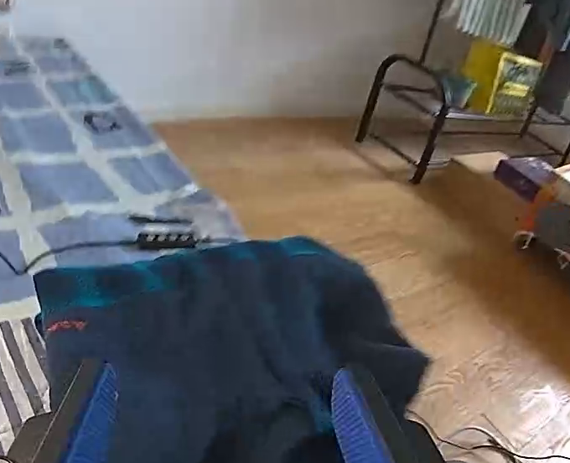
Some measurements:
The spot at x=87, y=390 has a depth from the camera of 10 centimeters.
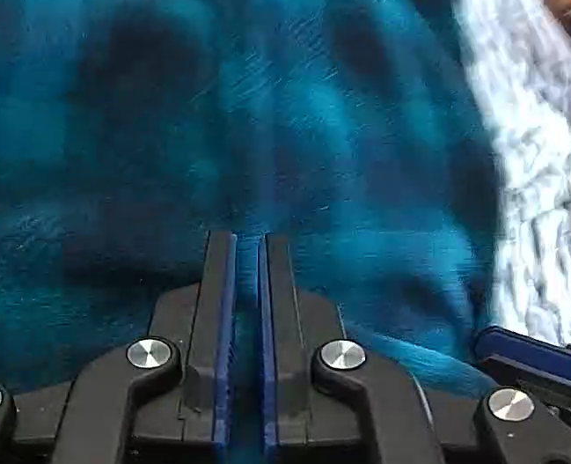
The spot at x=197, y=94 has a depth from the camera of 16 centimeters.
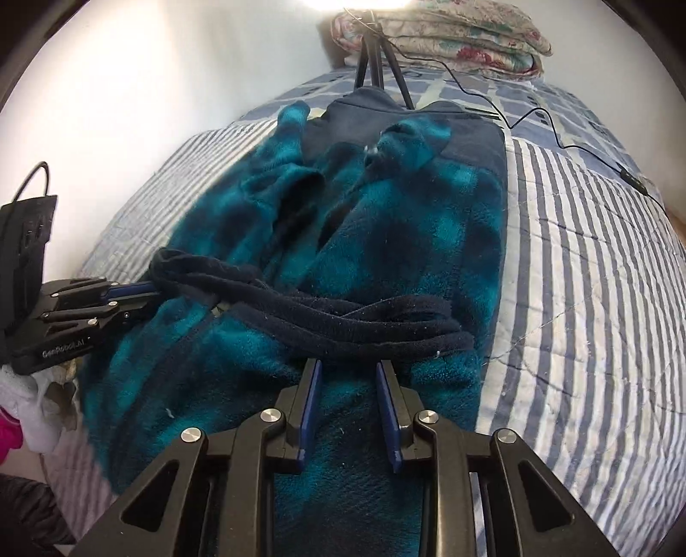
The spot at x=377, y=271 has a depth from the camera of 15 centimeters.
